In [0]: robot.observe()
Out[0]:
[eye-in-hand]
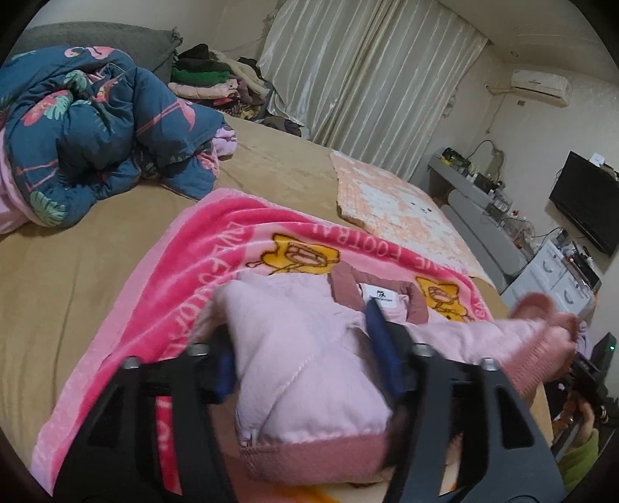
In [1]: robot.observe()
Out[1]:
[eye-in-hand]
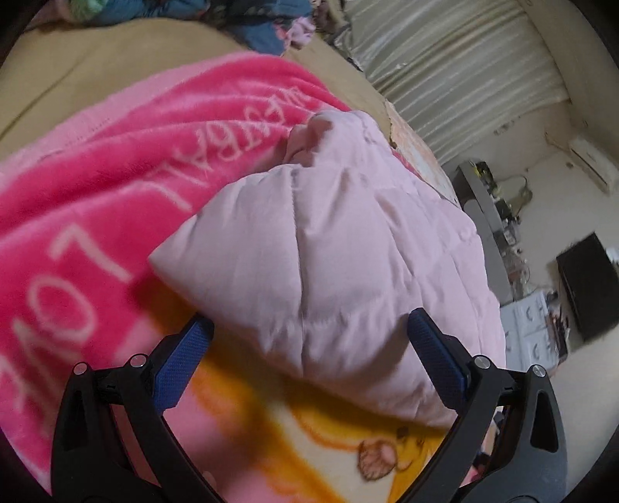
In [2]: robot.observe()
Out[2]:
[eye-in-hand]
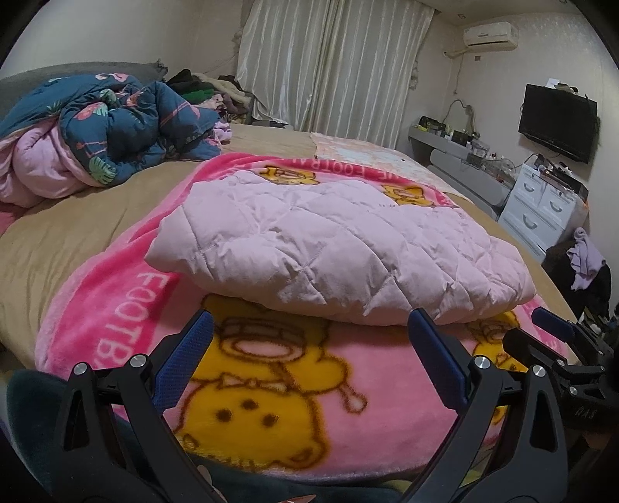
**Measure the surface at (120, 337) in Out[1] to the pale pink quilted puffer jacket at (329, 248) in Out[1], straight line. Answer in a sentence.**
The distance of the surface at (120, 337) in Out[1] from the pale pink quilted puffer jacket at (329, 248) in Out[1] is about 123 mm.

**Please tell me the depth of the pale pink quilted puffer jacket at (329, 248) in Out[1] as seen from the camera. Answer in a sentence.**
The camera is separated from the pale pink quilted puffer jacket at (329, 248) in Out[1] by 107 mm.

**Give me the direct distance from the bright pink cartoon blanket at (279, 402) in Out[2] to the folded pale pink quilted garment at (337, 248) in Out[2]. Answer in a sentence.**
As the crow flies, the bright pink cartoon blanket at (279, 402) in Out[2] to the folded pale pink quilted garment at (337, 248) in Out[2] is 169 mm.

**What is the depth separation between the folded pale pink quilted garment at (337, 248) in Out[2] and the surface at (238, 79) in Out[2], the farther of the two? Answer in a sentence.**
Relative to the folded pale pink quilted garment at (337, 248) in Out[2], the surface at (238, 79) in Out[2] is further back by 1953 mm.

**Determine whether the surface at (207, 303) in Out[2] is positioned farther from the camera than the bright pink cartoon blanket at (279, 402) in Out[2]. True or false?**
true

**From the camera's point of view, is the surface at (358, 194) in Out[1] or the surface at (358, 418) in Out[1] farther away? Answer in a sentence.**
Comparing the surface at (358, 194) in Out[1] and the surface at (358, 418) in Out[1], the more distant object is the surface at (358, 418) in Out[1].

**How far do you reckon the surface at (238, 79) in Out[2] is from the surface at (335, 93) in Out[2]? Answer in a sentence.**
Taking depth into account, the surface at (238, 79) in Out[2] and the surface at (335, 93) in Out[2] are 1162 mm apart.

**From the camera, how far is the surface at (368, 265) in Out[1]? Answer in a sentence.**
The distance from the camera to the surface at (368, 265) in Out[1] is 112 mm.

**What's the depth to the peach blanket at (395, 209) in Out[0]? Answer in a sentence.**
Seen from the camera, the peach blanket at (395, 209) in Out[0] lies at a depth of 1020 mm.

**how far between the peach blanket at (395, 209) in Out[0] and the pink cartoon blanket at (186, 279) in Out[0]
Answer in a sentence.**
Measured point to point, the peach blanket at (395, 209) in Out[0] and the pink cartoon blanket at (186, 279) in Out[0] are 914 mm apart.

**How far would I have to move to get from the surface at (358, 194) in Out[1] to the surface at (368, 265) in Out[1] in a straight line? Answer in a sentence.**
A straight line from the surface at (358, 194) in Out[1] to the surface at (368, 265) in Out[1] would be 42 mm long.

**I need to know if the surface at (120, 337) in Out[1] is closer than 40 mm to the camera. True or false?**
false

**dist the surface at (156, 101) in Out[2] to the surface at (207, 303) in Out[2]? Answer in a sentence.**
Measured point to point, the surface at (156, 101) in Out[2] and the surface at (207, 303) in Out[2] are 813 mm apart.

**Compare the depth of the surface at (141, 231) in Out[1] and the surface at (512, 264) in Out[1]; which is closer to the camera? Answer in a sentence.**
Of the surface at (141, 231) in Out[1] and the surface at (512, 264) in Out[1], the shallower in depth is the surface at (141, 231) in Out[1].

